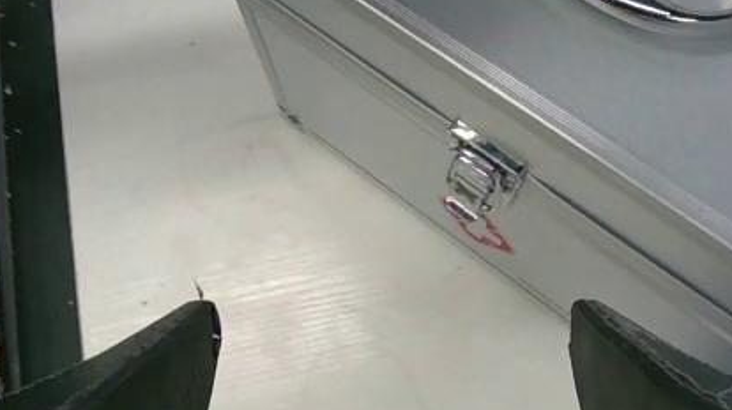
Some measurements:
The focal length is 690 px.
Q: how far is the kit located at (642, 48) in front of gripper along the direction its pointing
A. 5.3cm B. 8.7cm
A: B.
Q: Does the extended centerline of the gripper come within 5cm of the kit located at (642, 48)?
A. Yes B. No
A: B.
